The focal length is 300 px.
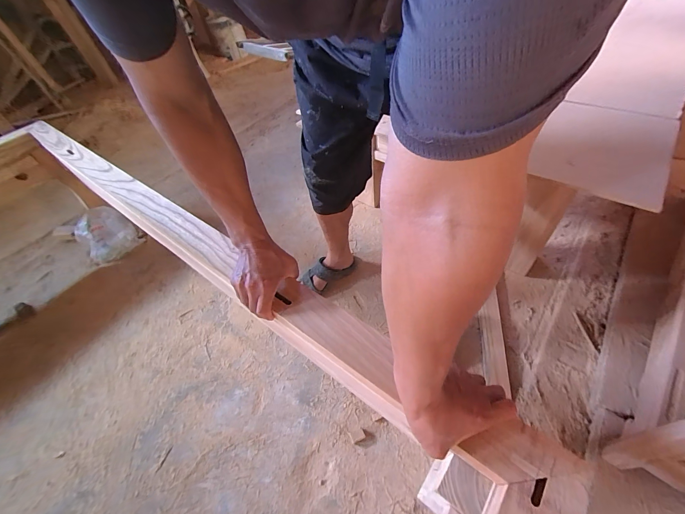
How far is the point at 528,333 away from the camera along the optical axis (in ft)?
2.94

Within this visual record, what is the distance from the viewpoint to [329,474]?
738 mm

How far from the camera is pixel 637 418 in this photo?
2.042 ft

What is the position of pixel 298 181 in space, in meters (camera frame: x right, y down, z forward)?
(-0.220, -0.381, 1.496)

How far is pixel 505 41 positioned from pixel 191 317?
1.16 metres

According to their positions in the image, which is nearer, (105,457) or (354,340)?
(354,340)

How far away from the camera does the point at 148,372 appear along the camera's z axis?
0.93 metres

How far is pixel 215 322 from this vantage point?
103.8 cm

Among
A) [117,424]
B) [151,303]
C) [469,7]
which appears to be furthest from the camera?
[151,303]

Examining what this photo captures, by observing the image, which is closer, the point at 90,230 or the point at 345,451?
the point at 345,451

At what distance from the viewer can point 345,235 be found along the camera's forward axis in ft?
3.19

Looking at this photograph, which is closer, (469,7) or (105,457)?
(469,7)

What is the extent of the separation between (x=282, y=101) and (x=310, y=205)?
1.42 meters

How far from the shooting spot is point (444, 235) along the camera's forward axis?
0.18m

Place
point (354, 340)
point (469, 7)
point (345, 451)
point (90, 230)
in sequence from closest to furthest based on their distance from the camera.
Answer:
point (469, 7) → point (354, 340) → point (345, 451) → point (90, 230)

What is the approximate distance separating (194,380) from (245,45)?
1534 millimetres

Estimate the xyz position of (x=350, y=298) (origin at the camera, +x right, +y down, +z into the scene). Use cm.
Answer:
(3.0, 14.6, 104.9)

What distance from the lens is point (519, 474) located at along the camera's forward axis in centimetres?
32.8

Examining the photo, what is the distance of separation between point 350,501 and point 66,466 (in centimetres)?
75.8

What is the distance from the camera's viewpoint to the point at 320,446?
2.546 feet

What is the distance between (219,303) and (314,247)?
41.5 cm

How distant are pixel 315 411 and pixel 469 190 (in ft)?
2.70

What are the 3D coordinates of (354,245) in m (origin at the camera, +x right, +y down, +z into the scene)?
(0.048, -0.045, 1.181)
